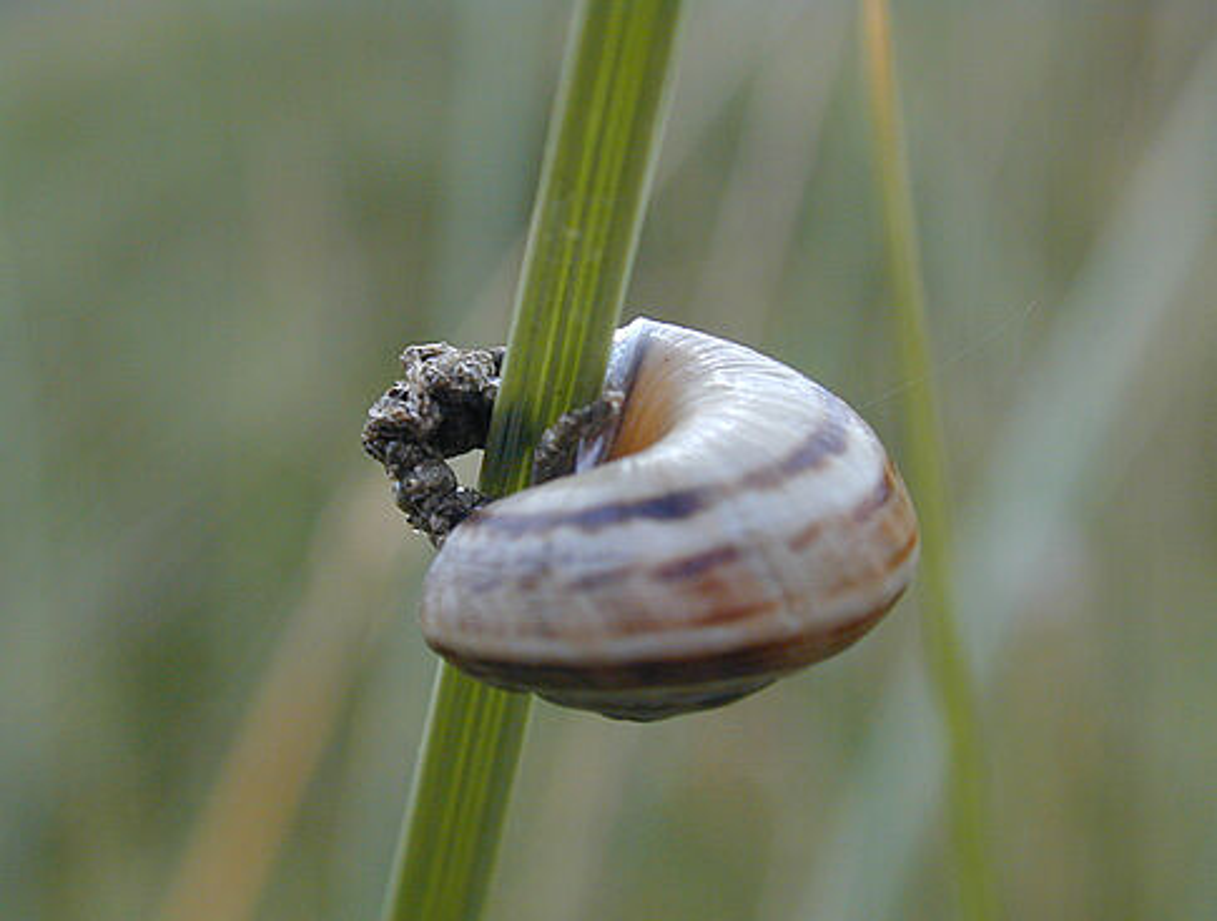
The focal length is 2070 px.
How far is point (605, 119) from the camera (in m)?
0.055
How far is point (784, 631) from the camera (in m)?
0.058
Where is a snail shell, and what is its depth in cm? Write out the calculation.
Position in the image: (683, 540)
Edges: (432, 646), (884, 455)
Size in the image = √((884 - 432)² + (646 - 455)²) = 491 px
Actual size ≈ 1.4 cm
Distance = focal length × actual size / size in the image = 2070 × 1.4 / 491 = 5.9 cm
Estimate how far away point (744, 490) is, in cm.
5.9
